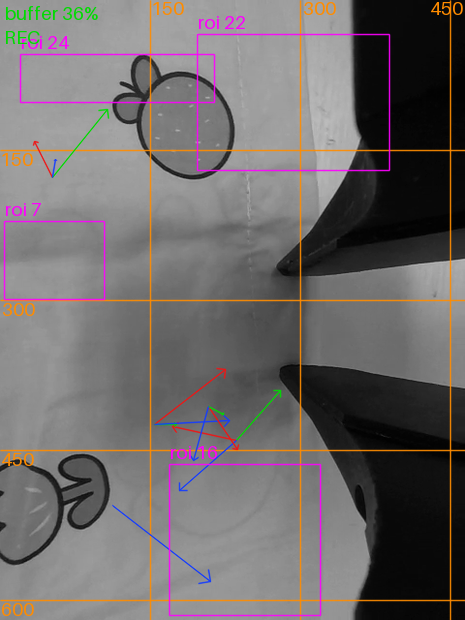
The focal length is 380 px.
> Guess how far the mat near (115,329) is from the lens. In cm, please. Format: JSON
{"value_cm": 12.9}
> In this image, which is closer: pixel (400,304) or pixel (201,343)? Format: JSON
{"value": "pixel (201,343)"}
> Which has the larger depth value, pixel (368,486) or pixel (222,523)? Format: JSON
{"value": "pixel (222,523)"}
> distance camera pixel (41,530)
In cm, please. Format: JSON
{"value_cm": 12.6}
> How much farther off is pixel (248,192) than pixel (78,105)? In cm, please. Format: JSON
{"value_cm": 2.3}
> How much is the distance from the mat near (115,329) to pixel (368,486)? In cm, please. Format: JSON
{"value_cm": 9.3}
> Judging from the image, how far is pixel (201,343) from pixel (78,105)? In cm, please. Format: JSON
{"value_cm": 8.8}
